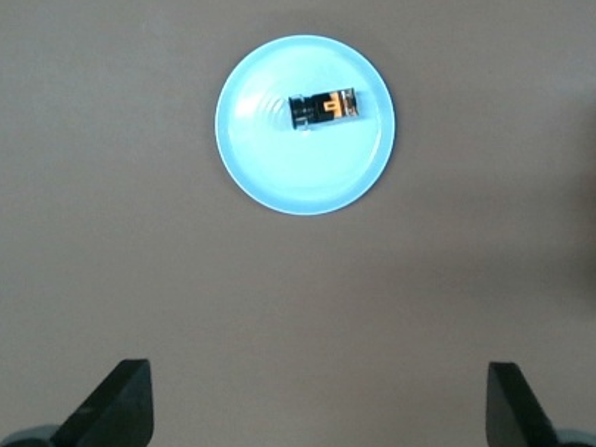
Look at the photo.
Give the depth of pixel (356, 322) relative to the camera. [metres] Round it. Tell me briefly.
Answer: Pixel (356, 322) is at a depth of 0.63 metres.
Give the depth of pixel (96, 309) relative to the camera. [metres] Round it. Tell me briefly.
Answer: Pixel (96, 309) is at a depth of 0.65 metres.
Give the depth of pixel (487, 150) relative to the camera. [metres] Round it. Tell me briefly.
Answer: Pixel (487, 150) is at a depth of 0.60 metres.
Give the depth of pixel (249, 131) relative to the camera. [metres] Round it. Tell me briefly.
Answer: Pixel (249, 131) is at a depth of 0.61 metres.
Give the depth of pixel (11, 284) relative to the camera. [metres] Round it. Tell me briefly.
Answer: Pixel (11, 284) is at a depth of 0.65 metres.
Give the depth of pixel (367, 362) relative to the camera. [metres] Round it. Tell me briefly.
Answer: Pixel (367, 362) is at a depth of 0.64 metres.
